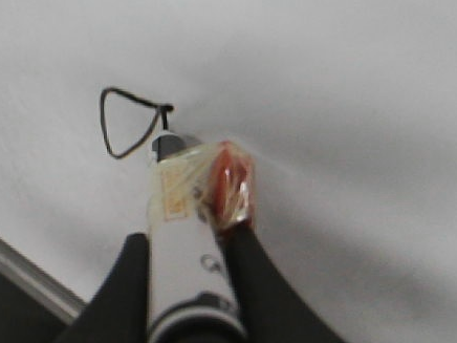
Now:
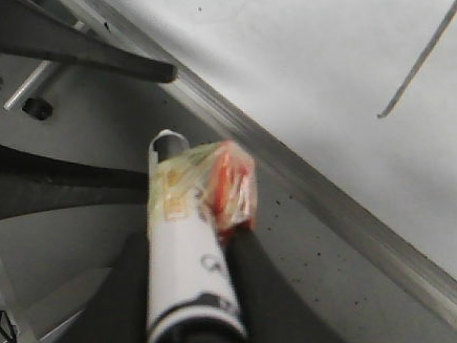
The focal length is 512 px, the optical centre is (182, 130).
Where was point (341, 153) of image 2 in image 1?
hidden
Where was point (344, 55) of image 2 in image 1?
[97, 218]
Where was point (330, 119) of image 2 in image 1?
[100, 269]
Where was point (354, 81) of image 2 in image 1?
[109, 239]
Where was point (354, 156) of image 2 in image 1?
hidden
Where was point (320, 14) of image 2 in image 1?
[73, 187]
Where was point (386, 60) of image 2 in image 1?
[125, 222]
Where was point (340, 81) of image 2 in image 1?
[99, 239]
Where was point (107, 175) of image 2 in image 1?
moved
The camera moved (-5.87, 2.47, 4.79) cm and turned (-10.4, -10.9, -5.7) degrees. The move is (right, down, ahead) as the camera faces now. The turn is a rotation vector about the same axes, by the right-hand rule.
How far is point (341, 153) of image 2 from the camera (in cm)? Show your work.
Same point in image 1: hidden, so can't triangulate
Depth ≈ 22.5 cm
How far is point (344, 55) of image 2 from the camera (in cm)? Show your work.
Same point in image 1: (97, 218)
Lens distortion: small
With the camera's turn undone = (97, 218) rotated by (10.4, 10.9, 5.7) degrees = (192, 120)
Parallax in x = 192 - 344 = -152 px
Pixels from centre = 192 - 182 = 10 px
Depth = (focal length * move right - pixels from centre * move ahead) / parallax = (512 * (-5.87) - 10 * 4.79) / (-152) = (-3005.44 - 47.9) / (-152) = -3053.34 / (-152) = 20.1 cm
